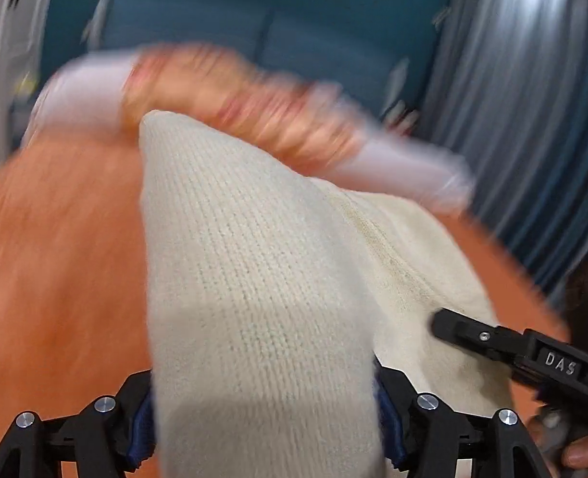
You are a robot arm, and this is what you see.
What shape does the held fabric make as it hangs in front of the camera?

It hangs in a bulging, rounded fold that is narrower at the top left.

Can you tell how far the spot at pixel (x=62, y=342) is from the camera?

23.6 centimeters

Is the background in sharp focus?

No, the bed, pillows and curtain in the background are blurry, while the nearby fabric and gripper are clearer.

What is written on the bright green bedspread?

The bedspread is orange, not green, and no writing can be seen on it.

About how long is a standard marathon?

About 42 kilometres

